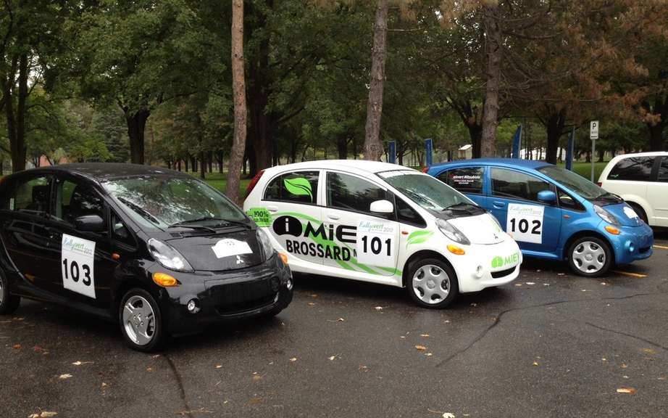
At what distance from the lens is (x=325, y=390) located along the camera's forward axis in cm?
417

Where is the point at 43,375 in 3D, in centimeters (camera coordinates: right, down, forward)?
(-229, 131, 450)

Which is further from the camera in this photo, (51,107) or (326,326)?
(51,107)

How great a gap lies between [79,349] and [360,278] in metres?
3.18

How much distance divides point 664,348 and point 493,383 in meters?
1.86

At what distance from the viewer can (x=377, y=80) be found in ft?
41.5

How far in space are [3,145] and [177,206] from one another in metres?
36.0

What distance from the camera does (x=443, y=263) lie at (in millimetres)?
6352

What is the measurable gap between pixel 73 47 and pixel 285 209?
16.0 meters

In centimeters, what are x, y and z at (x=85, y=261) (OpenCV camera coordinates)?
(-231, 49, 529)

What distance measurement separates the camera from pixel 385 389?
419 centimetres

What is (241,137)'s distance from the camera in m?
13.1

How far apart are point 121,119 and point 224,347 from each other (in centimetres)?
5772

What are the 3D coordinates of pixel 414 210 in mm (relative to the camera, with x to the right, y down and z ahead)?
(924, 13, 6582)

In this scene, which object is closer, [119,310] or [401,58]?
[119,310]

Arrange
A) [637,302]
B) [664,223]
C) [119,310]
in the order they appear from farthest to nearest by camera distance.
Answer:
[664,223], [637,302], [119,310]

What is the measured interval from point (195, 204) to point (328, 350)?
6.63 ft

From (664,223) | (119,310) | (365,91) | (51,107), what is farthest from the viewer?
(51,107)

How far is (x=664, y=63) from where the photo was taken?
23.4 m

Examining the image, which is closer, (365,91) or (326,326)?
(326,326)

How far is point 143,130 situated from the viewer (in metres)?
27.5

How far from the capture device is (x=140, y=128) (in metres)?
26.7

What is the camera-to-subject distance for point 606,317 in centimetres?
600
